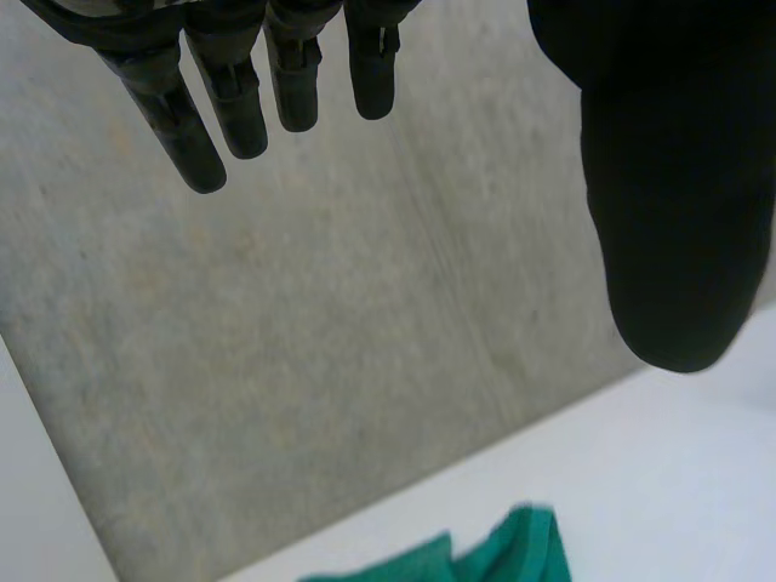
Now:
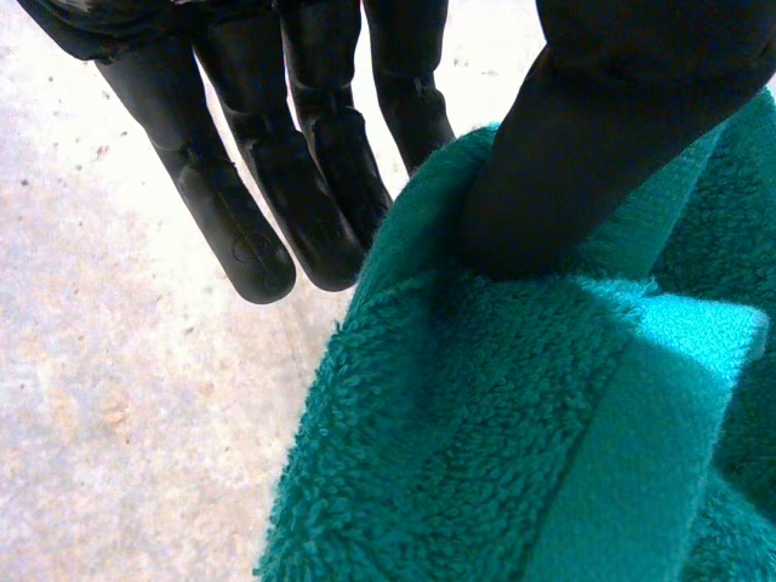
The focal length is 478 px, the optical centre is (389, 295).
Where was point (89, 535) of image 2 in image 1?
[237, 345]
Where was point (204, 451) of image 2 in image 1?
[328, 274]
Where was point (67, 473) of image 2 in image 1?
[212, 292]
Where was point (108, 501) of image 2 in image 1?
[248, 317]
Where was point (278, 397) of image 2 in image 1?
[392, 221]
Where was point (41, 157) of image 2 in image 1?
out of view
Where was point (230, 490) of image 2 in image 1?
[356, 310]
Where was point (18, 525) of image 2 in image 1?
[181, 334]
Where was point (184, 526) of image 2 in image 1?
[317, 341]
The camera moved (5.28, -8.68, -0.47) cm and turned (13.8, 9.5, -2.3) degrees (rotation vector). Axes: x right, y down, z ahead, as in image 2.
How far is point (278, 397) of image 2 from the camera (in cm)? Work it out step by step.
In image 1: (392, 221)
Lens distortion: small
With the camera's turn undone = (392, 221) rotated by (-13.8, -9.5, 2.3) degrees = (313, 335)
Shift in y = 335 − 397 = -62 px
Pixels from centre = 335 − 295 = 40 px
Depth = (focal length × move down − pixels from centre × move ahead) ÷ shift = (478 × (-8.68) − 40 × (-0.47)) ÷ (-62) = (-4149.04 − (-18.8)) ÷ (-62) = -4130.24 ÷ (-62) = 66.6 cm
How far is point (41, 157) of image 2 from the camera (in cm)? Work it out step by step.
In image 1: out of view, so can't triangulate
Estimated depth ≈ 63.6 cm
